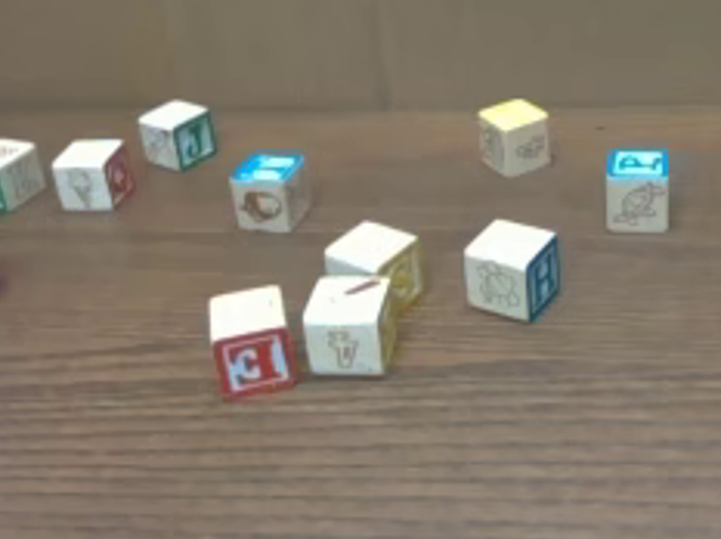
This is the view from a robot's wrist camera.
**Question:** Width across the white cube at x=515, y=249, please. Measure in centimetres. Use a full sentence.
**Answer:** In reality, the white cube at x=515, y=249 is 4.0 cm wide.

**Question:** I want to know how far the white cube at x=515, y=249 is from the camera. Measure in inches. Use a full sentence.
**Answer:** Looking through the camera, the white cube at x=515, y=249 is about 17.0 in away.

